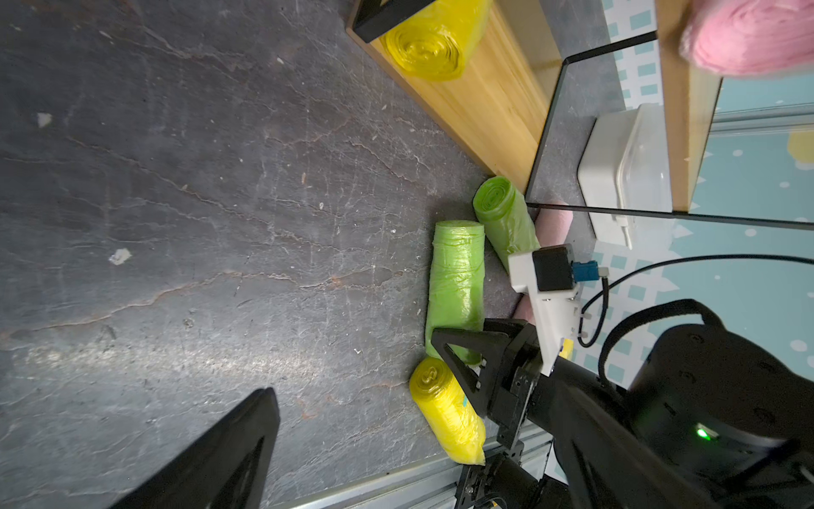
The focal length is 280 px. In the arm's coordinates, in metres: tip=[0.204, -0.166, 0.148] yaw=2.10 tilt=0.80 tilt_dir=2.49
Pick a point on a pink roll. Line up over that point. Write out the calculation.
Pink roll: at (744, 37)
Going straight down, the gripper lands at: (272, 297)
Error right in the picture ≈ 0.134 m
Error up in the picture ≈ 0.123 m
Picture right, in the arm's axes = (cos(yaw), sin(yaw)) = (cos(2.10), sin(2.10)) = (-0.505, 0.863)
Picture up, in the arm's axes = (-sin(yaw), cos(yaw)) = (-0.863, -0.505)
Move = error right × picture right + error up × picture up = 0.134 × (-0.505, 0.863) + 0.123 × (-0.863, -0.505) = (-0.174, 0.054) m
New position = tip + move = (0.204, -0.166) + (-0.174, 0.054) = (0.030, -0.112) m
Distance to move = √((-0.174)² + 0.054²) = 0.182 m
Already lined up (within 0.02 m)? 0.182 ≥ 0.02, so no
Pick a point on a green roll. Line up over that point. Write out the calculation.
Green roll: at (456, 269)
Going straight down, the gripper lands at: (272, 297)
Error right in the picture ≈ 0.147 m
Error up in the picture ≈ -0.002 m
Picture right, in the arm's axes = (cos(yaw), sin(yaw)) = (cos(2.10), sin(2.10)) = (-0.505, 0.863)
Picture up, in the arm's axes = (-sin(yaw), cos(yaw)) = (-0.863, -0.505)
Move = error right × picture right + error up × picture up = 0.147 × (-0.505, 0.863) + (-0.002) × (-0.863, -0.505) = (-0.073, 0.128) m
New position = tip + move = (0.204, -0.166) + (-0.073, 0.128) = (0.131, -0.038) m
Distance to move = √((-0.073)² + 0.128²) = 0.147 m
Already lined up (within 0.02 m)? 0.147 ≥ 0.02, so no
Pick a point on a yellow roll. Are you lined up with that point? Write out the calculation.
Yellow roll: at (436, 393)
Going straight down, the gripper lands at: (272, 297)
Error right in the picture ≈ 0.127 m
Error up in the picture ≈ -0.114 m
Picture right, in the arm's axes = (cos(yaw), sin(yaw)) = (cos(2.10), sin(2.10)) = (-0.505, 0.863)
Picture up, in the arm's axes = (-sin(yaw), cos(yaw)) = (-0.863, -0.505)
Move = error right × picture right + error up × picture up = 0.127 × (-0.505, 0.863) + (-0.114) × (-0.863, -0.505) = (0.034, 0.167) m
New position = tip + move = (0.204, -0.166) + (0.034, 0.167) = (0.238, 0.001) m
Distance to move = √(0.034² + 0.167²) = 0.170 m
Lined up (within 0.02 m)? 0.170 ≥ 0.02, so no
